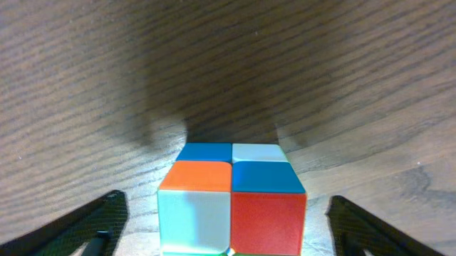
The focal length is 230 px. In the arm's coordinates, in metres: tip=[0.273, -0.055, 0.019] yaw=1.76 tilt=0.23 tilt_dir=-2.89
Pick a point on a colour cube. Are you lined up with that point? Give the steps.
Colour cube: pixel (231, 192)
Going straight down, the gripper lands at: (225, 211)
Gap right in the image: about 0.003 m
Gap up in the image: about 0.019 m
Image right, in the arm's axes = (cos(yaw), sin(yaw)) = (cos(1.76), sin(1.76)) = (-0.188, 0.982)
Image up, in the arm's axes = (-sin(yaw), cos(yaw)) = (-0.982, -0.188)
Move = gap right * image right + gap up * image up = 0.003 * (-0.188, 0.982) + 0.019 * (-0.982, -0.188) = (-0.019, -0.001) m
New position = tip + move = (0.273, -0.055) + (-0.019, -0.001) = (0.254, -0.056) m
Length of the move = sqrt((-0.019)^2 + (-0.001)^2) = 0.019 m
Lined up (within 0.02 m)? 0.019 < 0.02, so yes
